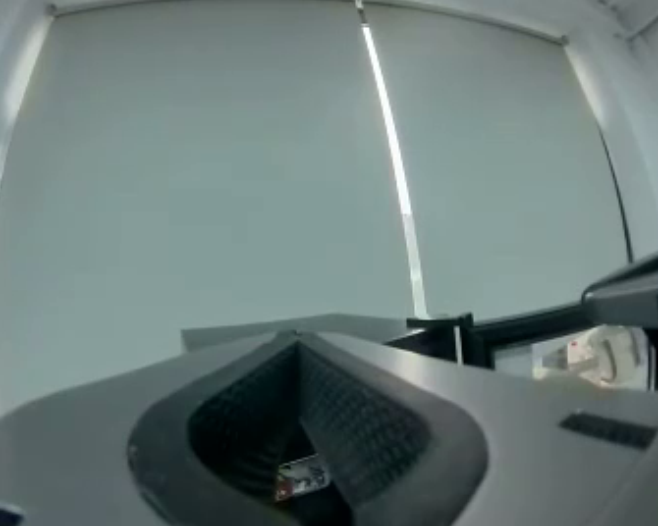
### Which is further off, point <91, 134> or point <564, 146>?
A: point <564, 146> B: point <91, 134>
A: point <564, 146>

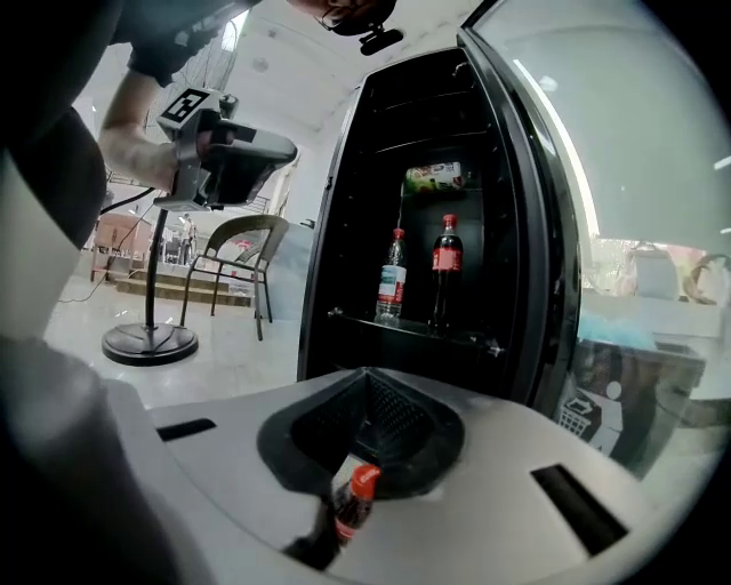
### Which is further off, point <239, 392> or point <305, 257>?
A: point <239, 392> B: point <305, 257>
B: point <305, 257>

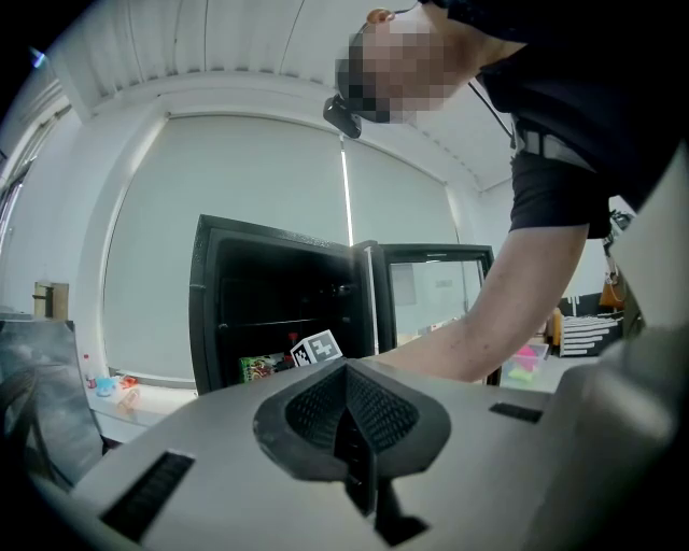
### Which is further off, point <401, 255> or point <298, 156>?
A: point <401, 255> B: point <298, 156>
B: point <298, 156>

